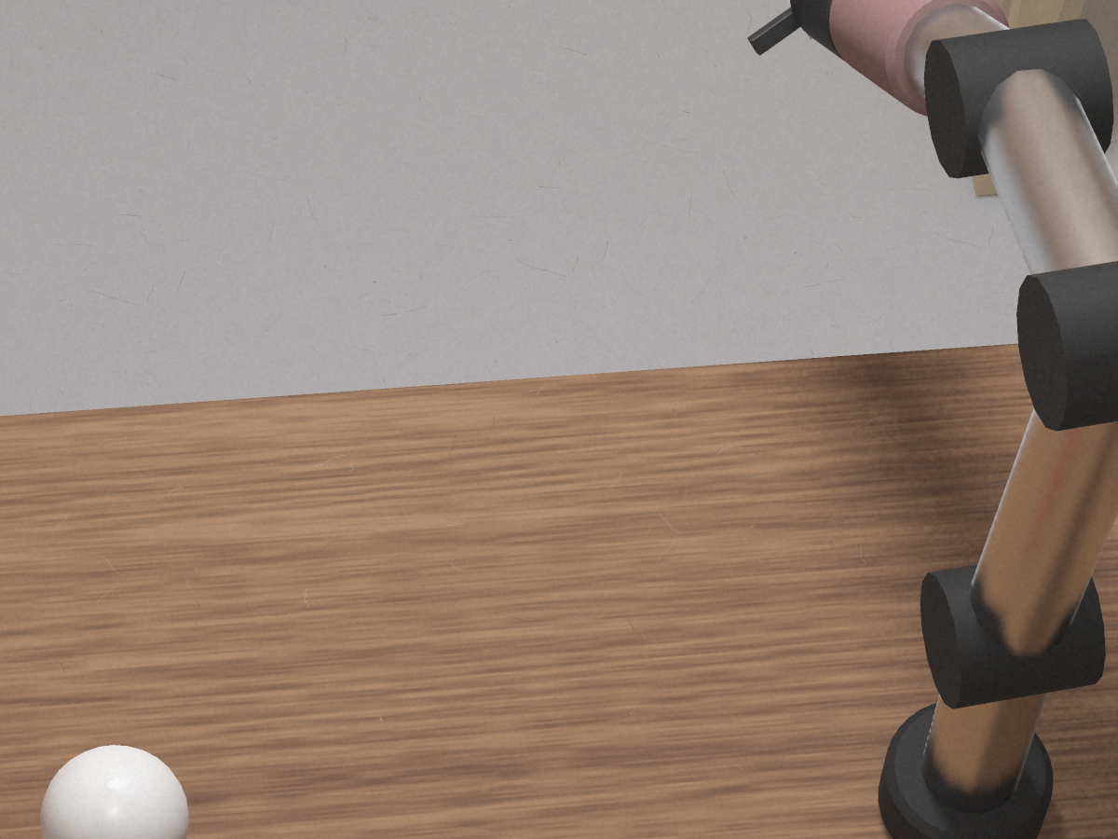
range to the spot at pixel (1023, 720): 1.73 meters
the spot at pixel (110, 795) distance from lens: 1.75 meters
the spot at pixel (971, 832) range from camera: 1.79 meters
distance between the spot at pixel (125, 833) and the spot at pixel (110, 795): 0.02 meters
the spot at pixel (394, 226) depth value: 3.09 meters
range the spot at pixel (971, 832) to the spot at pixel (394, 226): 1.38 meters
